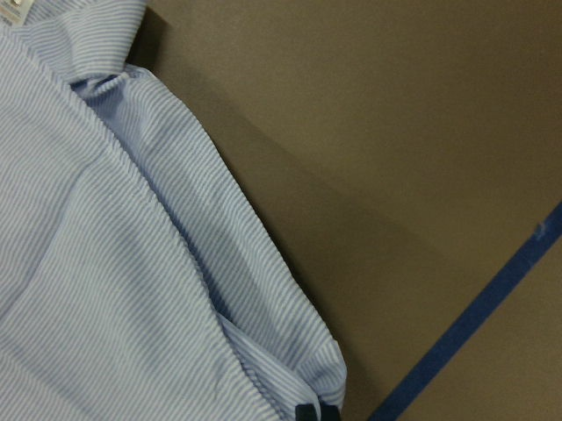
1. Can you tell how far the surface at <200, 132> is from the camera? Tell me briefly.
209 millimeters.
2. Where along the depth axis is the surface at <207, 295>, counting from the camera? Answer in a sentence.
It's about 183 millimeters away.
3. what depth is the surface at <98, 211> at
Tell me briefly.
200 millimeters.
4. What's the depth to the surface at <92, 178>? Tell me briefly.
Close to 205 millimeters.
5. How far away does the surface at <39, 330> sit from the point where this was shot? Answer in a sentence.
The depth is 205 millimeters.
6. What is the depth value of the surface at <354, 406>? Tell me briefly.
203 millimeters, roughly.
